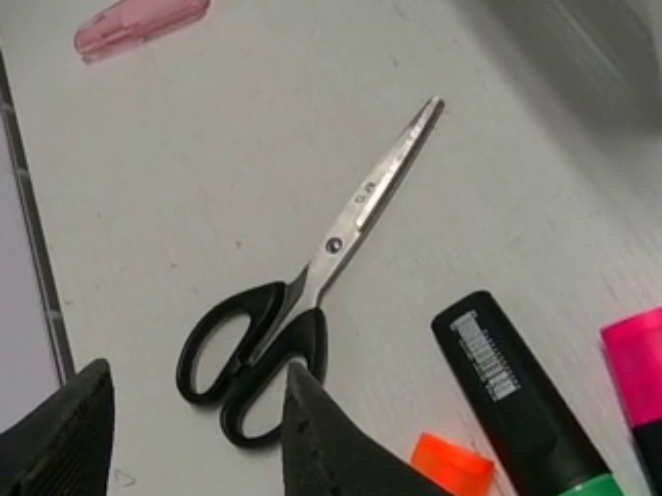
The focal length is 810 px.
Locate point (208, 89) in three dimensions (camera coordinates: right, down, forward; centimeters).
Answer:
(-6.1, -7.7, 39.3)

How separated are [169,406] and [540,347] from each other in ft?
0.51

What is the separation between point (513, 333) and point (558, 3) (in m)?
0.13

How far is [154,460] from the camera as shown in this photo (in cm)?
33.2

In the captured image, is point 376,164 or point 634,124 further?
point 376,164

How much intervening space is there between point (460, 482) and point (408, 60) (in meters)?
0.17

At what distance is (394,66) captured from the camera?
0.35m

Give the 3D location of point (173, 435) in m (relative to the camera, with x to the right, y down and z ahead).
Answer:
(-0.067, 0.080, 0.333)

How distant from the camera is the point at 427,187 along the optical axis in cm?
32.1

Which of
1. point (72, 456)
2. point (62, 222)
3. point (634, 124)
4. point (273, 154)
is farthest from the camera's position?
point (62, 222)

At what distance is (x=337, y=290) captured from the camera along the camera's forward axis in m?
0.32

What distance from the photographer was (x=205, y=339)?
13.47 inches

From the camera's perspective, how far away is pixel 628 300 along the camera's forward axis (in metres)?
0.27

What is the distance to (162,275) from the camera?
366 millimetres

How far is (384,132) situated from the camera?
13.33 inches

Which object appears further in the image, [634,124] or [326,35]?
[326,35]

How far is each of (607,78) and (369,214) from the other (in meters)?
0.10

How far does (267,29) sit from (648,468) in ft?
0.83

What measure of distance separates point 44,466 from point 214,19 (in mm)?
347

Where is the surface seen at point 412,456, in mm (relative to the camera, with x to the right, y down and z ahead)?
(27, 70, 274)

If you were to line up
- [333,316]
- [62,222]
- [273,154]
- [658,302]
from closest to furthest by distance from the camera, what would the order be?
[658,302] < [333,316] < [273,154] < [62,222]

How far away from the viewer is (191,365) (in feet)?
1.11

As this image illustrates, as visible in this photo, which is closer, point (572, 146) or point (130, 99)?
point (572, 146)
